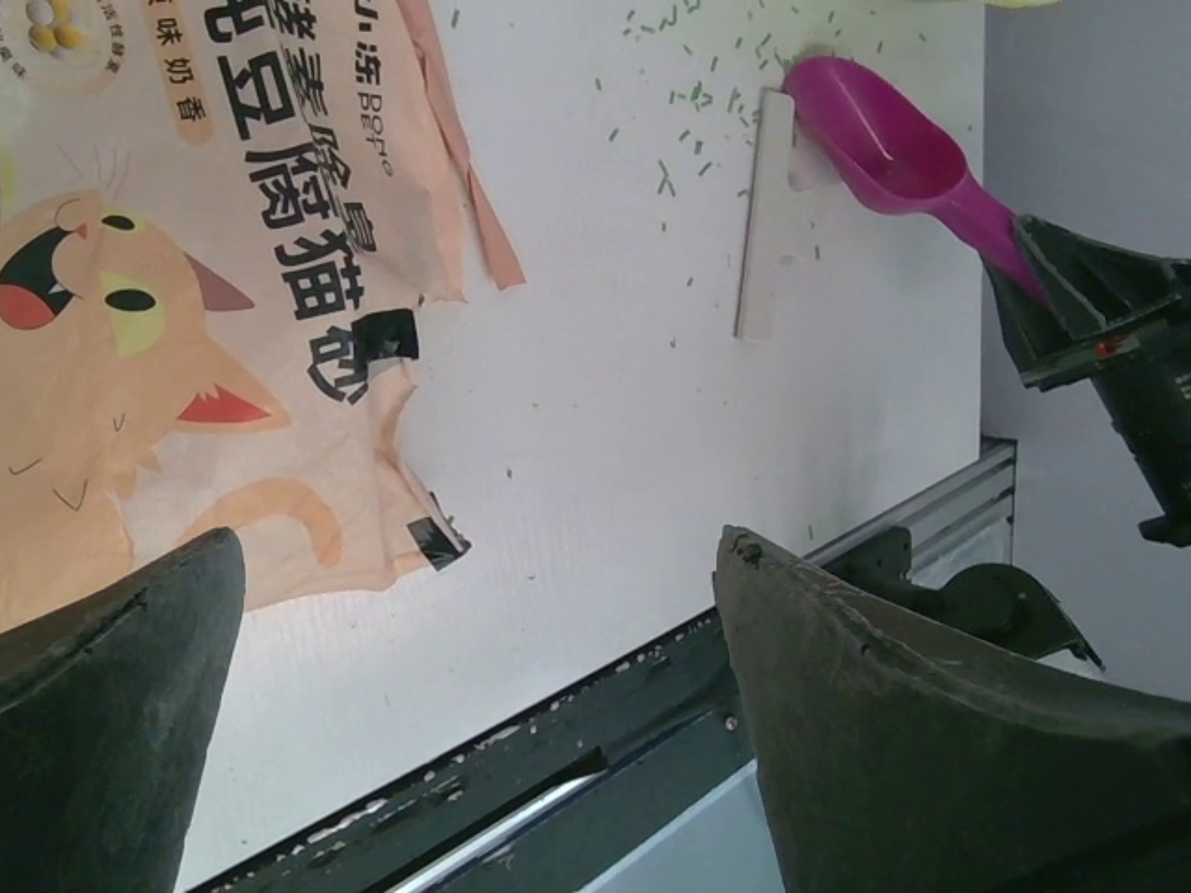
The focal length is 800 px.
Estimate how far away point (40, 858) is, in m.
0.081
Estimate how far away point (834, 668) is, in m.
0.098
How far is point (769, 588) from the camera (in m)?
0.121
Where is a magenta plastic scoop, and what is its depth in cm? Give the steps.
Pixel: (896, 153)
Endpoints: (792, 68), (1043, 290)
Apparent span = sqrt((1043 - 792)^2 + (290 - 68)^2) = 335 px
Real span ≈ 19.9 cm
Distance from the camera = focal length * real span / apparent span = 800 * 19.9 / 335 = 47.5 cm
